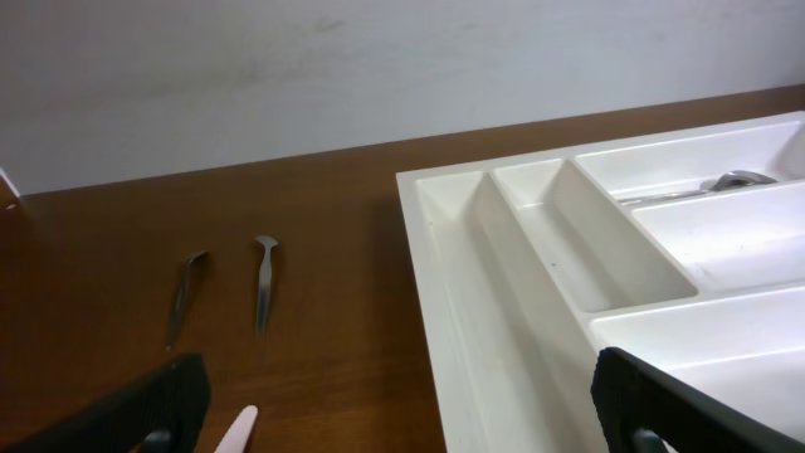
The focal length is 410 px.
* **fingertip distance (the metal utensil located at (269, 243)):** 14.1 inches
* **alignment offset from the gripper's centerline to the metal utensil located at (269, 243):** 5.5 inches left, then 5.1 inches down
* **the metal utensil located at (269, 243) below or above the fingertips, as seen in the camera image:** above
